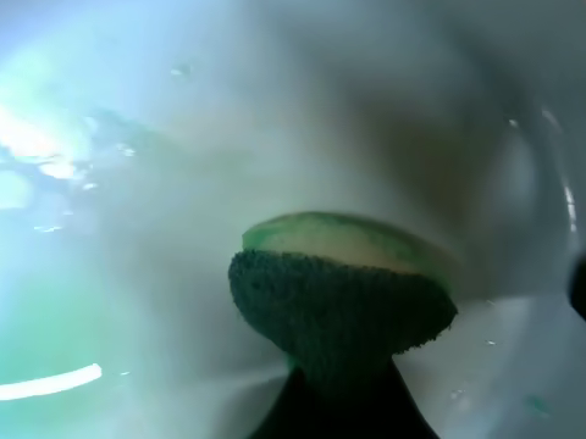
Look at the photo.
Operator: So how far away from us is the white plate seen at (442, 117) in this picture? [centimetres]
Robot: 8.6 centimetres
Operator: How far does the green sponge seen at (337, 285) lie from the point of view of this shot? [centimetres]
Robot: 7.1 centimetres
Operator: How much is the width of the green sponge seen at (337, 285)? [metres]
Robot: 0.038 metres
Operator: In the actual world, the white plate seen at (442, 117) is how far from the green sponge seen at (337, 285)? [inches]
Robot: 1.7 inches
